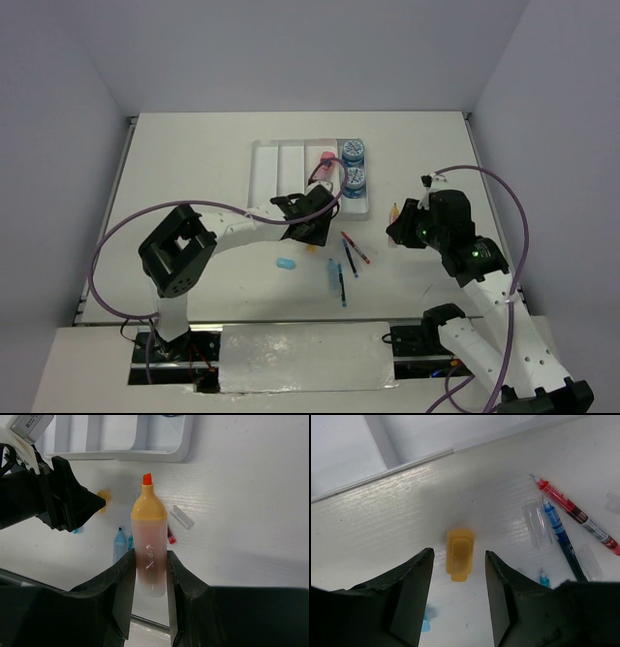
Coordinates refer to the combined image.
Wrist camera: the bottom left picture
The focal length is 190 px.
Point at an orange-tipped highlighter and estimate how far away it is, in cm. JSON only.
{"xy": [148, 536], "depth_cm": 12.4}
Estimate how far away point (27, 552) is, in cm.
45.4
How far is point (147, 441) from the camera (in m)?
0.317
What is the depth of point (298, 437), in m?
0.241
